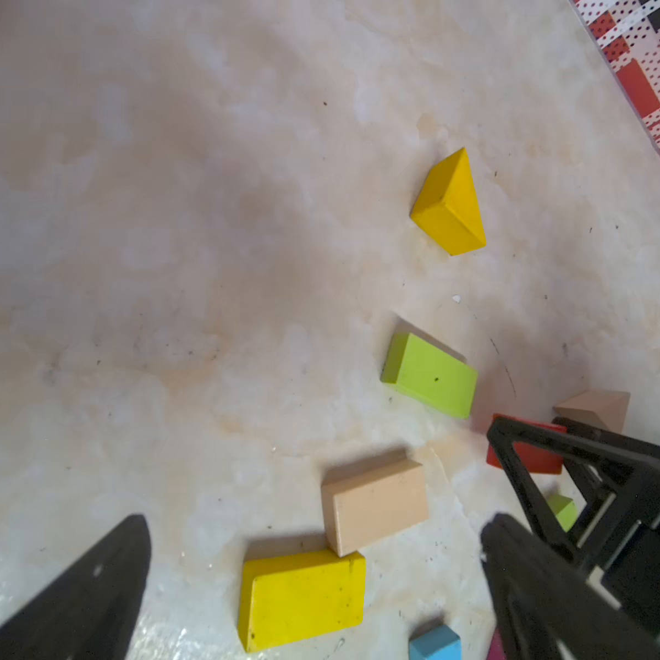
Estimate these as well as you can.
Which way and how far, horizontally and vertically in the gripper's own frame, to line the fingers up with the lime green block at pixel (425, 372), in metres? right by 0.064 m / down by 0.031 m
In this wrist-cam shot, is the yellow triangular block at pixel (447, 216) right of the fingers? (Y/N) Y
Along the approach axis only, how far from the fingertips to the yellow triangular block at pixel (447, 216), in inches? 6.3 in
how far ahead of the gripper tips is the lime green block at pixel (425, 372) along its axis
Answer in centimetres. 11.8 cm
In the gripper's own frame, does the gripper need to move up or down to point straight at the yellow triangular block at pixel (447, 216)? up
